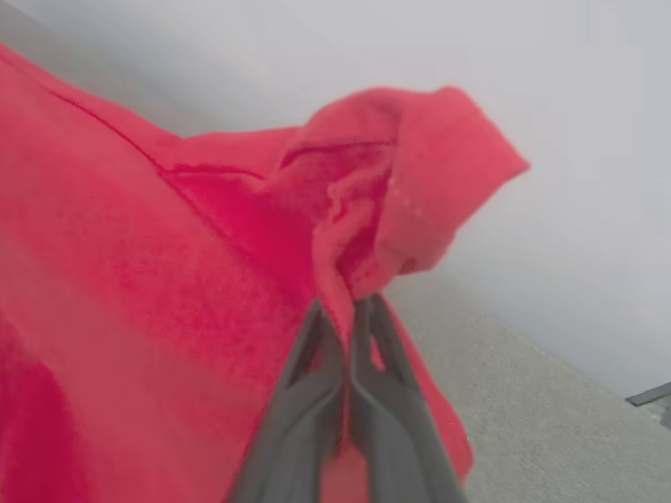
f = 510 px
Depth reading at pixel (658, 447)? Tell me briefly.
Judging by eye, pixel (658, 447) is 40.4 centimetres from the camera.
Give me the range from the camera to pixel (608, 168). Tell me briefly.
The camera sees pixel (608, 168) at a depth of 42.0 centimetres.
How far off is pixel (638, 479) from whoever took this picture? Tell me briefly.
The camera is separated from pixel (638, 479) by 38.5 centimetres.
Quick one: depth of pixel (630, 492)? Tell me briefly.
Pixel (630, 492) appears at a camera distance of 37.8 centimetres.
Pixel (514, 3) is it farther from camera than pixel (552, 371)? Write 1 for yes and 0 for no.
0
